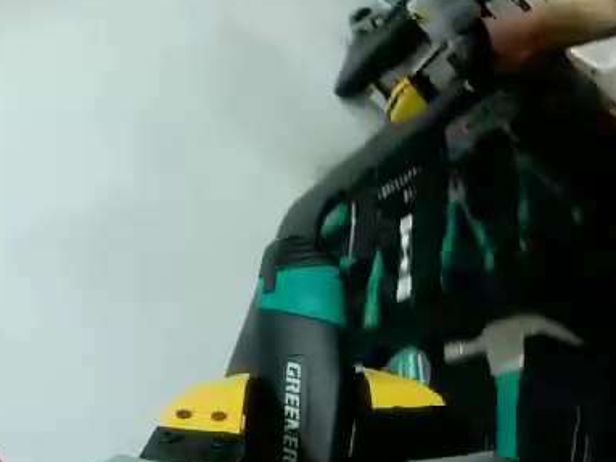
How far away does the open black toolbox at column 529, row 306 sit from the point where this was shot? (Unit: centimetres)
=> The open black toolbox at column 529, row 306 sits about 18.8 centimetres away.
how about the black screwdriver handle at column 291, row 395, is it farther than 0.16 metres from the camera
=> No.
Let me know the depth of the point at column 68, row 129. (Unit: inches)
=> I'd estimate 23.2 inches.
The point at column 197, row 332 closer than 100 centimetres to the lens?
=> Yes.
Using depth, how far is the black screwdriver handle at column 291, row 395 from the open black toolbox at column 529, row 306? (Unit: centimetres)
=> It comes to 17.8 centimetres.
